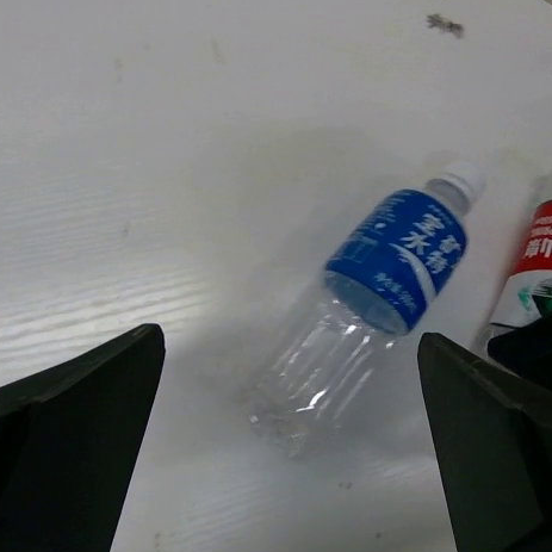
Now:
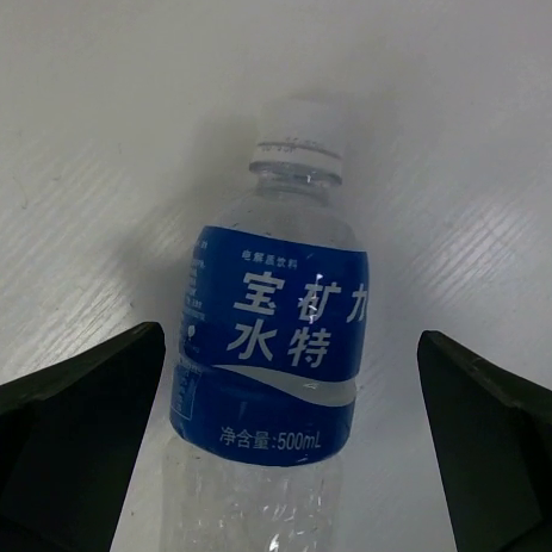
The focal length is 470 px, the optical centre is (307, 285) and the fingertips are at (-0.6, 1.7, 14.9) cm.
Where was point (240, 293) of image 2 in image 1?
[419, 219]
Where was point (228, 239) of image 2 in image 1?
[421, 196]
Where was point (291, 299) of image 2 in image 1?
[439, 233]
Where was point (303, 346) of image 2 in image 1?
[434, 259]
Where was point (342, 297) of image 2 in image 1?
[457, 253]
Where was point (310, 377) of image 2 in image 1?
[430, 275]
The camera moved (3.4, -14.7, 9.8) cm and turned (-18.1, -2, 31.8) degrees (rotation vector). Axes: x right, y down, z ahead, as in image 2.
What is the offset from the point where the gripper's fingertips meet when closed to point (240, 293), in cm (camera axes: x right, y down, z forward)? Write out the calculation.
Same point in image 1: (419, 219)
Lens distortion: small
With the camera's turn undone = (419, 219) rotated by (18.1, 2, -31.8) degrees = (348, -2)
Parallax in y = -2 - 293 = -295 px
Pixels from centre = -2 - 285 = -287 px
Depth = (focal length * move down - pixels from centre * move ahead) / parallax = (470 * (-14.7) - (-287) * 9.8) / (-295) = (-6909 - (-2812.6)) / (-295) = -4096.4 / (-295) = 13.9 cm
Right of the camera = (x - centre x) * depth / focal length = (240 - 307) * 13.9 / 470 = -2.0 cm
Down from the camera = (y - centre y) * depth / focal length = (293 - 285) * 13.9 / 470 = 0.2 cm
From the fingertips = (right, down, depth) - fingertips = (-2.0, 0.2, 13.9) - (-0.6, 1.7, 14.9) = (-1.4, -1.5, -1.0) cm
Between the fingers? maybe
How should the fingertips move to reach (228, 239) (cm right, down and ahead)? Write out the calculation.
Same point in image 1: (421, 196)
Lens distortion: small
With the camera's turn undone = (421, 196) rotated by (18.1, 2, -31.8) degrees = (337, -29)
Parallax in y = -29 - 239 = -268 px
Pixels from centre = -29 - 285 = -314 px
Depth = (focal length * move down - pixels from centre * move ahead) / parallax = (470 * (-14.7) - (-314) * 9.8) / (-268) = (-6909 - (-3077.2)) / (-268) = -3831.8 / (-268) = 14.3 cm
Right of the camera = (x - centre x) * depth / focal length = (228 - 307) * 14.3 / 470 = -2.4 cm
Down from the camera = (y - centre y) * depth / focal length = (239 - 285) * 14.3 / 470 = -1.4 cm
From the fingertips = (right, down, depth) - fingertips = (-2.4, -1.4, 14.3) - (-0.6, 1.7, 14.9) = (-1.8, -3.1, -0.6) cm
Between the fingers? no
